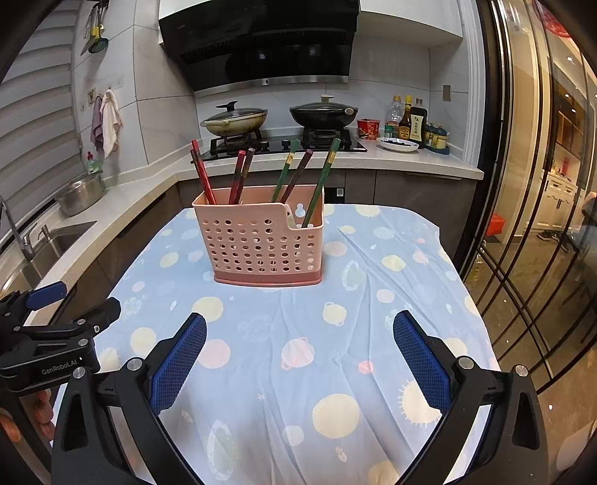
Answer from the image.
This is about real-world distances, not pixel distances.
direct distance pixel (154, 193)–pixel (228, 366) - 0.685 m
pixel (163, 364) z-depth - 0.068 m
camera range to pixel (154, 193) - 0.673 m
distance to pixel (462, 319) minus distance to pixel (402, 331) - 0.183 m
